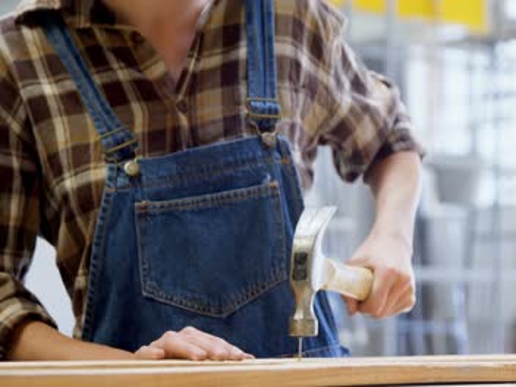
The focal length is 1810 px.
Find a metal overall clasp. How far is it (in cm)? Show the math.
Pixel: (264, 116)
Opposite edges: (257, 98), (271, 147)
Apparent size = sqrt((271 - 257)**2 + (147 - 98)**2) = 51 px
True size ~ 5.5 cm
Distance = focal length * true size / apparent size = 1810 * 5.5 / 51 = 195.2 cm
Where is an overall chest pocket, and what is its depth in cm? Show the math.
Pixel: (211, 248)
Opposite edges: (139, 266), (283, 232)
Apparent size = sqrt((283 - 139)**2 + (266 - 232)**2) = 148 px
True size ~ 15.9 cm
Distance = focal length * true size / apparent size = 1810 * 15.9 / 148 = 194.5 cm
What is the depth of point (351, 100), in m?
2.13
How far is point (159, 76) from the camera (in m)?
2.00
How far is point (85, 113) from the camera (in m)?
1.96
